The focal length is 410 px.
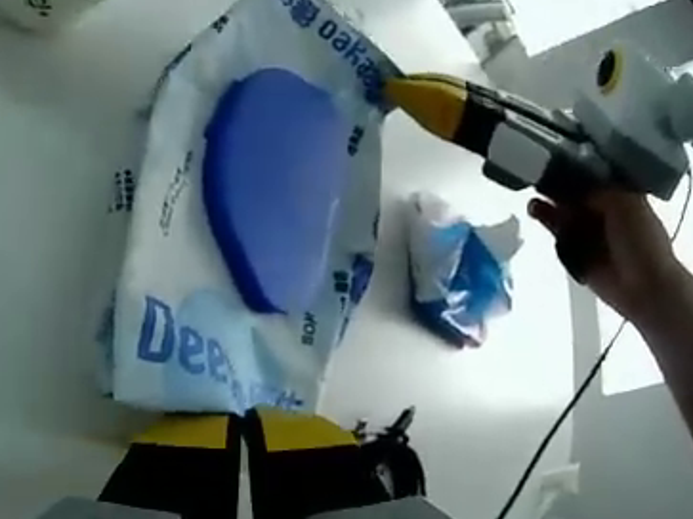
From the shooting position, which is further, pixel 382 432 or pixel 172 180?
pixel 382 432

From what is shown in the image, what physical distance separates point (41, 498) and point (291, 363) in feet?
0.347

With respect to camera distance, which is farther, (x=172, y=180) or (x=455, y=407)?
(x=455, y=407)

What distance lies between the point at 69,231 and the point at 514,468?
515mm

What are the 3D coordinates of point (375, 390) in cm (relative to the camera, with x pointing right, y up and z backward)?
(1.9, -7.7, -23.2)

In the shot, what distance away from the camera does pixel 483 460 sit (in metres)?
0.349

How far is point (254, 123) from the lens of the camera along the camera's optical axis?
142 millimetres

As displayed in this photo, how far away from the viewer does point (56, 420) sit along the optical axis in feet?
0.335

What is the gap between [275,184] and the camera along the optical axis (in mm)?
147

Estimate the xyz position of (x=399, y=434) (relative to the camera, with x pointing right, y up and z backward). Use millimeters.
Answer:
(38, -111, -241)

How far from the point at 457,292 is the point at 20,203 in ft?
0.942

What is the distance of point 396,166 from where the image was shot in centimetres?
29.8

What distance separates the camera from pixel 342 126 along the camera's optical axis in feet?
0.636

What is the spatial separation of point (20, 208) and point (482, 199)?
1.413ft

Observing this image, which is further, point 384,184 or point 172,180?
point 384,184

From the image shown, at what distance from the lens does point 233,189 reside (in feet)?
0.426

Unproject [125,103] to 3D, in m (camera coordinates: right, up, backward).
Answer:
(-0.090, 0.064, -0.141)

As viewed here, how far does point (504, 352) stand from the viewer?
41.8cm

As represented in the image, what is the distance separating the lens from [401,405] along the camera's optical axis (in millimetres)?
250

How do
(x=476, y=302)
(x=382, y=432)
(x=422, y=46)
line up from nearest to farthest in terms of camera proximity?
(x=382, y=432) < (x=476, y=302) < (x=422, y=46)

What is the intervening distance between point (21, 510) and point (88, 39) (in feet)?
0.626

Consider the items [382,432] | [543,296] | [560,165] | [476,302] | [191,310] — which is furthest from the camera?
[543,296]

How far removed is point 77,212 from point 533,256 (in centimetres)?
63.3
